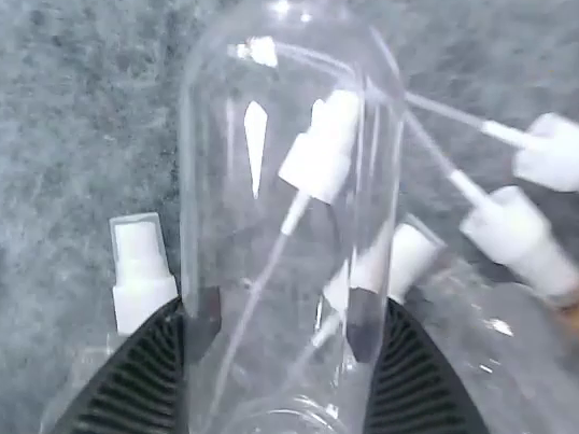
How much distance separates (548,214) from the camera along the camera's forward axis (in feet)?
0.616

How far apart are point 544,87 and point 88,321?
0.663 ft

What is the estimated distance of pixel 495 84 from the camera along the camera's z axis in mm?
183

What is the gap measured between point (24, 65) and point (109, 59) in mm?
35

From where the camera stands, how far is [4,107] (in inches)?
7.91

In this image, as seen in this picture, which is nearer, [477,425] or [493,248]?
[477,425]

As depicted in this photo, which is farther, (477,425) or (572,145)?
(572,145)

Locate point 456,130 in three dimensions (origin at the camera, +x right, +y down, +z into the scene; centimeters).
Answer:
(6.4, -3.3, 18.6)

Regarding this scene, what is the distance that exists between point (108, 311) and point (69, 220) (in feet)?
0.135

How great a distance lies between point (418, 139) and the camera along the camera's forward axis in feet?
0.615

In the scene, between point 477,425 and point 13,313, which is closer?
point 477,425

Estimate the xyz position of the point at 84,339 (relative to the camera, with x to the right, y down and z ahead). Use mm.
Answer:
(-87, 52, 207)

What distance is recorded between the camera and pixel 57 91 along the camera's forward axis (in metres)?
0.199

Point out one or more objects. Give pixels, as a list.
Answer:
- uncapped clear bottle (276,182)

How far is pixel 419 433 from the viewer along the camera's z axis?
8.3 centimetres

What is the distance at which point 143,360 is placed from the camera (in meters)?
0.098

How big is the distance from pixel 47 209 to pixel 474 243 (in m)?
0.172

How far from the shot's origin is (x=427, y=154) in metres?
0.188
